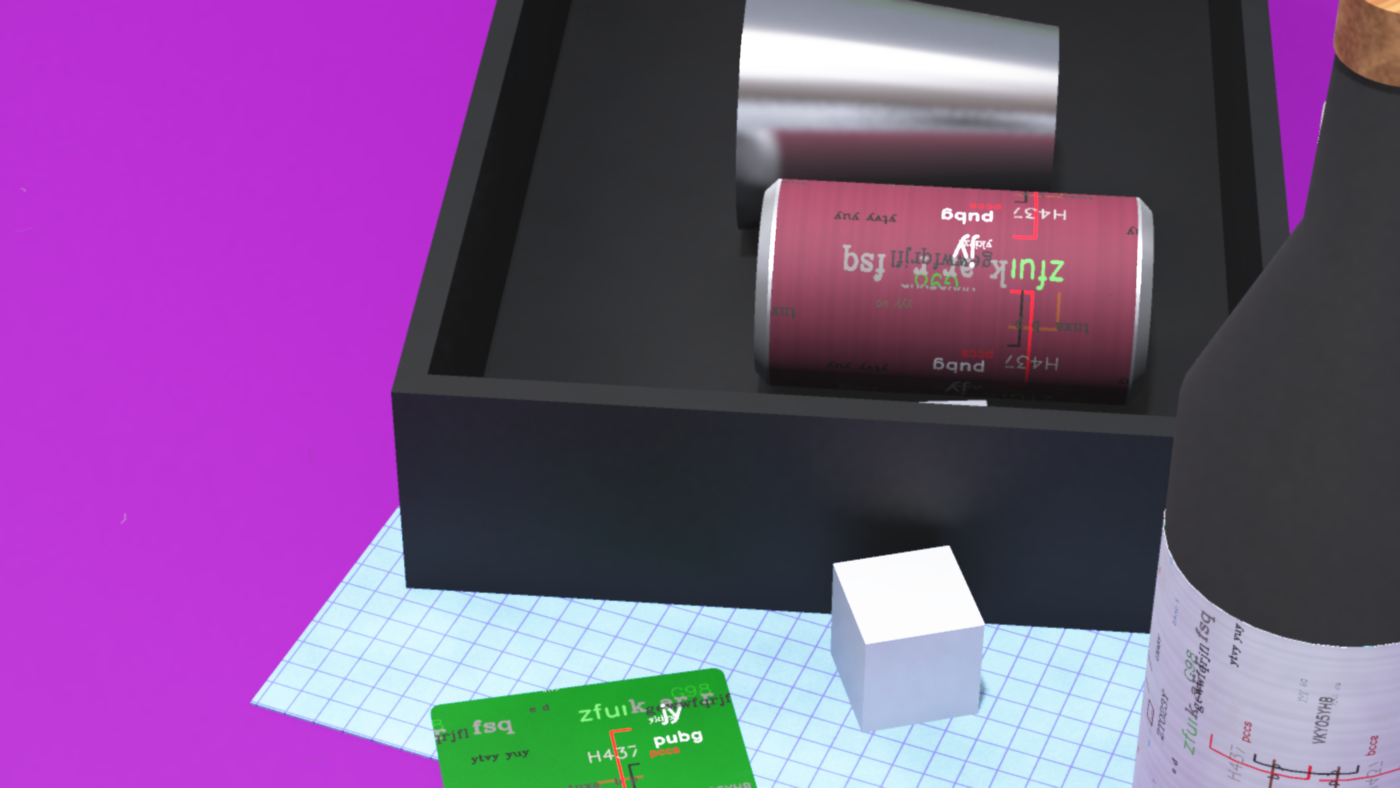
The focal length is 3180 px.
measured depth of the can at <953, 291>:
97.9 centimetres
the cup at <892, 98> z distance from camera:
103.9 centimetres
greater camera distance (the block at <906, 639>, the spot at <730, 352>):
The spot at <730, 352>
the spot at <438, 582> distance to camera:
95.3 centimetres
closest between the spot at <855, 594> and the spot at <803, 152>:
The spot at <855, 594>
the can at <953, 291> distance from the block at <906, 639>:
13.7 centimetres
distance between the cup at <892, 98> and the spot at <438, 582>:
22.5 centimetres
